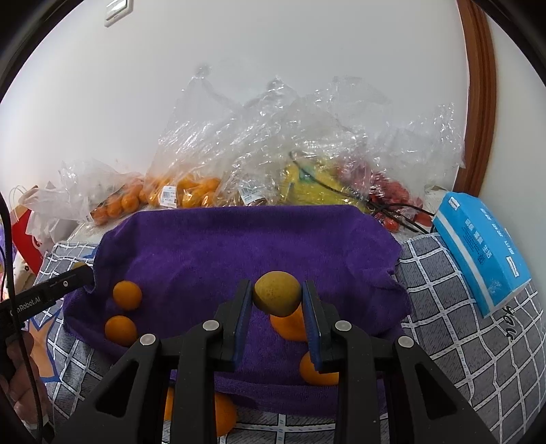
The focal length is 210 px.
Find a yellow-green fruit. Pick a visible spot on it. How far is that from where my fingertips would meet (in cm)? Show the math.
Where the fingertips would meet: pixel (278, 290), depth: about 12.9 cm
Yellow-green fruit: pixel (277, 301), depth: about 10.5 cm
Ahead = object depth - fingertip depth = 10.5 - 12.9 = -2.4 cm
Right of the fingertips: about -0.1 cm
Down from the fingertips: about -0.1 cm
Total distance = sqrt(ahead^2 + right^2 + down^2) = sqrt((-2.4)^2 + (-0.1)^2 + (-0.1)^2) = 2.4 cm
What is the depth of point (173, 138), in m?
0.31
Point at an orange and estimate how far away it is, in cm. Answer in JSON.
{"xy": [290, 325], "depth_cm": 14.5}
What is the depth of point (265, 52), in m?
0.26
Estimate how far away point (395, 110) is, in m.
0.31
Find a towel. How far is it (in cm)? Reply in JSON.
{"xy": [238, 246], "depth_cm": 25.5}
